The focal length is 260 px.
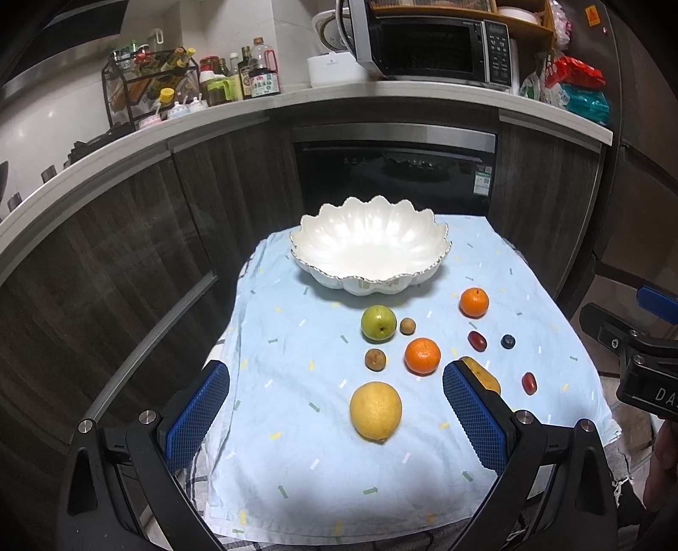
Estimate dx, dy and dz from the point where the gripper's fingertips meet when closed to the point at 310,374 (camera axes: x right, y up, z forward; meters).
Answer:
(-0.033, -0.074, 0.188)

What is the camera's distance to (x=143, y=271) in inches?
16.67

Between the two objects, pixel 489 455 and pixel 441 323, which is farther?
pixel 441 323

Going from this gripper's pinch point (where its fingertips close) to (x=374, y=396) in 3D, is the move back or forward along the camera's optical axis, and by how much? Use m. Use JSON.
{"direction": "forward", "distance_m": 0.105}

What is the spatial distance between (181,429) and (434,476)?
251mm

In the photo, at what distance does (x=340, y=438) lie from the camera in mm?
251

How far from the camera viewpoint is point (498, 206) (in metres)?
0.58

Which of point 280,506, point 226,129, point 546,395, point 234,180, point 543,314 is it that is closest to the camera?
point 280,506

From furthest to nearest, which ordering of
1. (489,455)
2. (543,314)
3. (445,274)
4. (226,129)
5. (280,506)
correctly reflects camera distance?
1. (226,129)
2. (445,274)
3. (543,314)
4. (280,506)
5. (489,455)

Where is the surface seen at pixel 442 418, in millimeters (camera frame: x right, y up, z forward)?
(120, -146, 251)

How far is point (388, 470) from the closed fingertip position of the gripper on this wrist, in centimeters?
18.2

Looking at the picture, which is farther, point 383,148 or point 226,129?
point 383,148

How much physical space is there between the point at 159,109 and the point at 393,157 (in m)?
0.77

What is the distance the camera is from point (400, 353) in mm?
331

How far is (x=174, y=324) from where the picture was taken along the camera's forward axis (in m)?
0.52

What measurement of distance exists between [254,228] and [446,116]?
0.61m

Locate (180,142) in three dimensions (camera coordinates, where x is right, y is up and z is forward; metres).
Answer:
(-0.331, 0.311, 0.415)

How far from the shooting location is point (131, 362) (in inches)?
16.44

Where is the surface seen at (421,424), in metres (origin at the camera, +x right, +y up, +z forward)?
(0.094, -0.150, 0.250)

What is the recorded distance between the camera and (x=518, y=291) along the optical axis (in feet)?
1.23

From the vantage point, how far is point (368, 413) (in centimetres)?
22.6

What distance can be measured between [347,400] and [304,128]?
0.72 metres

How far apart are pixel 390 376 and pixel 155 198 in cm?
53.0

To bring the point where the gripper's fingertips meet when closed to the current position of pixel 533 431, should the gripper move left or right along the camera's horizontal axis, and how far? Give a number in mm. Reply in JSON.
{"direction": "right", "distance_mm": 62}

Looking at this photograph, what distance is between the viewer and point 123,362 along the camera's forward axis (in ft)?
1.30

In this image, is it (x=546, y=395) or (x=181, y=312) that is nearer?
(x=546, y=395)

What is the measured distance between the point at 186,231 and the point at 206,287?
6.23 inches
